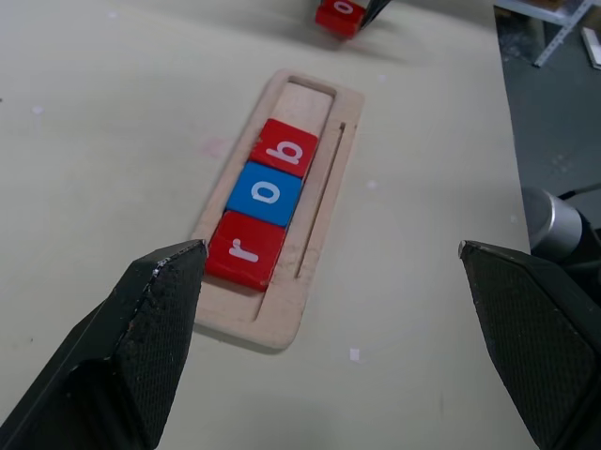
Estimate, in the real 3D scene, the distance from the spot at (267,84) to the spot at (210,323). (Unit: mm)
That's roughly 150 mm.

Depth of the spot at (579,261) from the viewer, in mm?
That's 341 mm.

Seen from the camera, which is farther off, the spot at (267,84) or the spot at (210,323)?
The spot at (267,84) sits farther back.

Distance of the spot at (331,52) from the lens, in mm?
253 mm, roughly.

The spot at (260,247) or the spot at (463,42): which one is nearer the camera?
Looks like the spot at (260,247).

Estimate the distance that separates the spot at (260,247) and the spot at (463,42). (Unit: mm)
It comes to 246 mm.

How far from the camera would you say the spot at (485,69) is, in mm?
The depth is 278 mm.

